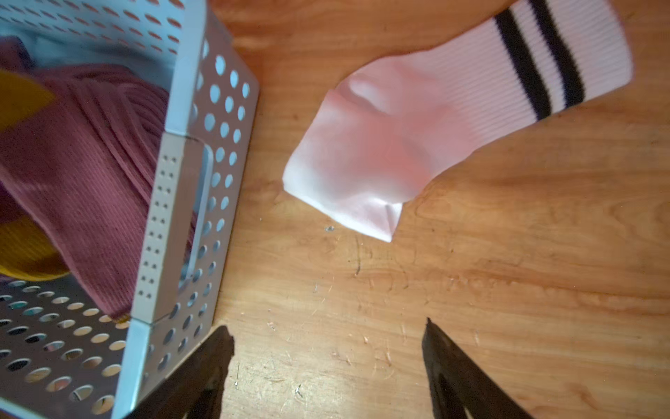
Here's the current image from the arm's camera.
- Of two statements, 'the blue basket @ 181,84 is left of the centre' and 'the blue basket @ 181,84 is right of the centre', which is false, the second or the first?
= the second
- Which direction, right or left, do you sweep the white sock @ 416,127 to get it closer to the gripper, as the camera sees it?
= left
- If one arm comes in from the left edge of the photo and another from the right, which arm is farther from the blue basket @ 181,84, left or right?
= right
